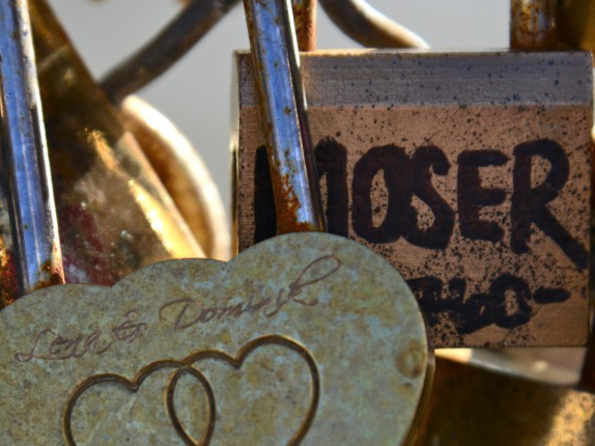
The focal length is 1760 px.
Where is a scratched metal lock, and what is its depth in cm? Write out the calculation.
Pixel: (449, 180)
Opposite edges: (238, 59), (589, 260)
Apparent span = √((589 - 238)² + (260 - 59)²) = 404 px
Physical span ≈ 4.8 cm
Depth = focal length · physical span / apparent span = 1760 · 4.8 / 404 = 20.9 cm
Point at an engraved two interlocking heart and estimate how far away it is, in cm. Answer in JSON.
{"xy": [199, 406], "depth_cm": 19.3}
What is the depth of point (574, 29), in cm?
22.0
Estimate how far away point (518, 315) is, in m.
0.212
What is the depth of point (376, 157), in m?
0.208
